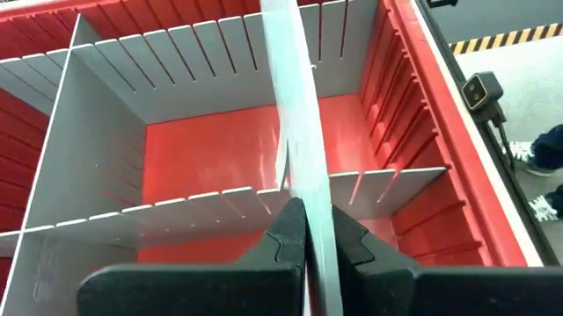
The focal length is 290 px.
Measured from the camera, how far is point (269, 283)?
34 mm

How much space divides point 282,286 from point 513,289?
29 mm

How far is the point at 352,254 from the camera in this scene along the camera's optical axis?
0.203 feet

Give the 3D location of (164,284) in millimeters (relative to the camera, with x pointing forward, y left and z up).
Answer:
(34, 14, -15)

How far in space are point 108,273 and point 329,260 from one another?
4.4cm

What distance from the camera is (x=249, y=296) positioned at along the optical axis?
1.36 inches

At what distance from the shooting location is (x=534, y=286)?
0.035 m

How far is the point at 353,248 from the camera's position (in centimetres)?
6.4

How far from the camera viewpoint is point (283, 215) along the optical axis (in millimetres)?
85

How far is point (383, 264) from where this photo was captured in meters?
0.057

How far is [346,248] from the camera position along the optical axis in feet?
0.212

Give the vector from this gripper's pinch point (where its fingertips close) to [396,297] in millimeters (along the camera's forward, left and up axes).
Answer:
(-68, -7, -1)

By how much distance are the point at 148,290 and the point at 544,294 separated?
0.049m

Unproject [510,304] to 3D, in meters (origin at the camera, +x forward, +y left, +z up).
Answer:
(0.036, -0.029, -0.018)

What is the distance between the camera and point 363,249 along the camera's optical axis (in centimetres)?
6.4

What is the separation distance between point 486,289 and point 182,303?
3.8 cm

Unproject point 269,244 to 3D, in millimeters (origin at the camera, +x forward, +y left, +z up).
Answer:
(67, 3, -20)
